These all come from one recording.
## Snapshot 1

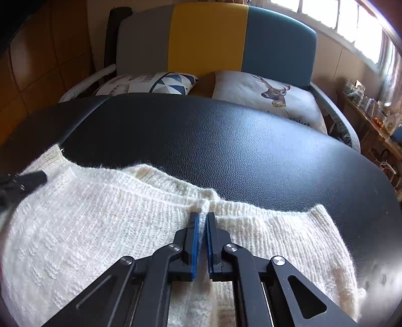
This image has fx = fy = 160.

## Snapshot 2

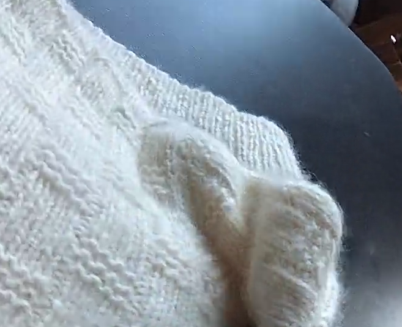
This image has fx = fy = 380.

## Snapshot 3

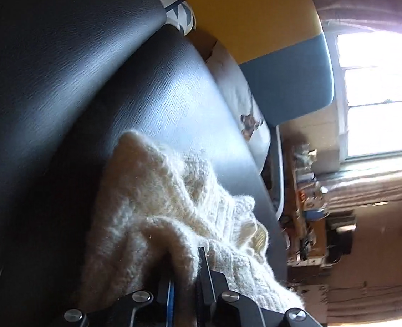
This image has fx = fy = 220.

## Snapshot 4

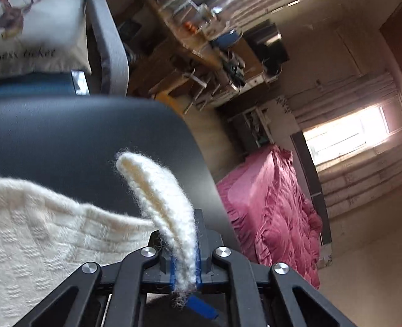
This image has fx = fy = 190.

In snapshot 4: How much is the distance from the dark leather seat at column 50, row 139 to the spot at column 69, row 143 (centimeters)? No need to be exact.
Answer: The distance of the dark leather seat at column 50, row 139 from the spot at column 69, row 143 is about 3 centimetres.
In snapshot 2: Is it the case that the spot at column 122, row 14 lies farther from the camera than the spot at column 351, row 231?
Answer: no
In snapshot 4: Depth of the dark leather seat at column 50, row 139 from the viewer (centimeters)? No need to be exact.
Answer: The estimated depth of the dark leather seat at column 50, row 139 from the camera is 19 centimetres.
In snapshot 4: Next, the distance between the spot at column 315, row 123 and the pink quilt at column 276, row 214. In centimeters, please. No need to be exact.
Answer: The distance of the spot at column 315, row 123 from the pink quilt at column 276, row 214 is about 195 centimetres.
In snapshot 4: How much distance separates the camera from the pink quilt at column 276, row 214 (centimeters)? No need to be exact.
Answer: The pink quilt at column 276, row 214 lies at roughly 101 centimetres from the camera.
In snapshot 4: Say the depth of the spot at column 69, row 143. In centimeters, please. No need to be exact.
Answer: Seen from the camera, the spot at column 69, row 143 lies at a depth of 22 centimetres.
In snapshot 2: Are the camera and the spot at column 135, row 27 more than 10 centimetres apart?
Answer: yes
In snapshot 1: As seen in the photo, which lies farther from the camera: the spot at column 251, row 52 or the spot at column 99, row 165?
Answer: Between the spot at column 251, row 52 and the spot at column 99, row 165, the one lying at greater depth is the spot at column 251, row 52.
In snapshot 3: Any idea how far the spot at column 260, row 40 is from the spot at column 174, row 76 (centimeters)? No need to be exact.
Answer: Measured point to point, the spot at column 260, row 40 and the spot at column 174, row 76 are 68 centimetres apart.
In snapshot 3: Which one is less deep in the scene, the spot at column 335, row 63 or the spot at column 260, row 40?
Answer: Of the spot at column 260, row 40 and the spot at column 335, row 63, the one nearer the lens is the spot at column 260, row 40.
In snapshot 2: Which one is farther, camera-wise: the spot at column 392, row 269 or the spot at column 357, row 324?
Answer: Of the two, the spot at column 392, row 269 and the spot at column 357, row 324, the farther is the spot at column 392, row 269.
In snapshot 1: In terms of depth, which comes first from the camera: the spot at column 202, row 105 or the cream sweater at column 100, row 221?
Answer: Between the cream sweater at column 100, row 221 and the spot at column 202, row 105, the nearer to the camera turns out to be the cream sweater at column 100, row 221.
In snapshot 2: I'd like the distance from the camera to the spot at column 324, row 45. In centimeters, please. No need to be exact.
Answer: The spot at column 324, row 45 appears at a camera distance of 41 centimetres.
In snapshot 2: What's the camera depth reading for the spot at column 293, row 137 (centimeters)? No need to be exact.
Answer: From the look of it, the spot at column 293, row 137 is 33 centimetres from the camera.
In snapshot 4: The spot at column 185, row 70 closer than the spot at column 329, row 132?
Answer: yes
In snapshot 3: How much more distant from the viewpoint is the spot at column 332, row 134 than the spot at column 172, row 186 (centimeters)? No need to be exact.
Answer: Relative to the camera, the spot at column 332, row 134 is deeper than the spot at column 172, row 186 by 123 centimetres.
